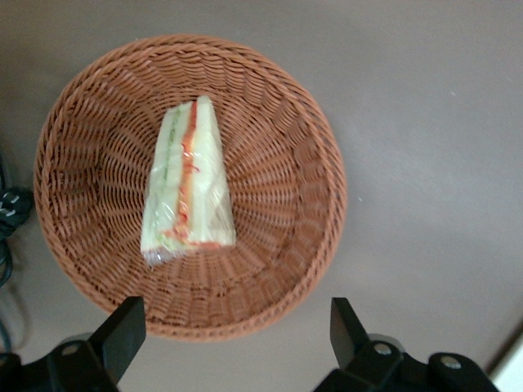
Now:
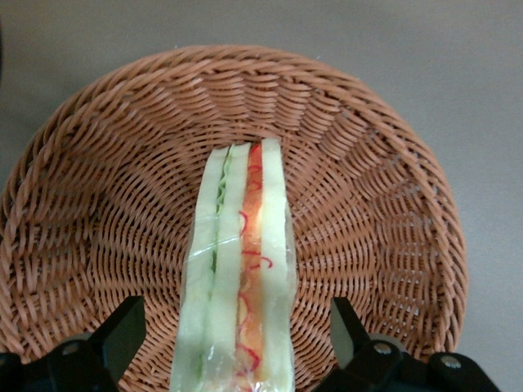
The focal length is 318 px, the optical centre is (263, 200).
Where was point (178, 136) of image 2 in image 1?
[146, 103]
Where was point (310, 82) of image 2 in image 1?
[219, 54]
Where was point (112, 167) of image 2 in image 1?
[104, 129]
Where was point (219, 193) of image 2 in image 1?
[170, 135]
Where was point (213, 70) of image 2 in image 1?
[156, 54]
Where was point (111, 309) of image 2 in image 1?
[119, 230]
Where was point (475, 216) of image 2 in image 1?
[370, 138]
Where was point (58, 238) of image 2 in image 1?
[76, 181]
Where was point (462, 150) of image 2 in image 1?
[354, 89]
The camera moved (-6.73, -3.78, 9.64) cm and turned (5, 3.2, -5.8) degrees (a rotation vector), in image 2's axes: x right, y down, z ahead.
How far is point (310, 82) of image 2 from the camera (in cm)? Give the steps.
Match in image 1: (219, 54)
Lens distortion: small
With the camera's turn undone = (219, 54) rotated by (-5, -3.2, 5.8) degrees = (216, 81)
Parallax in x = 216 − 310 = -94 px
Pixels from centre = 216 − 263 = -47 px
Depth = (focal length × move right − pixels from centre × move ahead) / parallax = (318 × (-6.73) − (-47) × 9.64) / (-94) = (-2140.14 − (-453.08)) / (-94) = -1687.06 / (-94) = 17.9 cm
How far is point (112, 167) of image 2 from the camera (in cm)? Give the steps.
Match in image 1: (104, 129)
Lens distortion: small
With the camera's turn undone = (104, 129) rotated by (-5, -3.2, 5.8) degrees = (91, 139)
Parallax in y = 139 − 167 = -28 px
Pixels from centre = 139 − 200 = -61 px
Depth = (focal length × move down − pixels from centre × move ahead) / parallax = (318 × (-3.78) − (-61) × 9.64) / (-28) = (-1202.04 − (-588.04)) / (-28) = -614 / (-28) = 21.9 cm
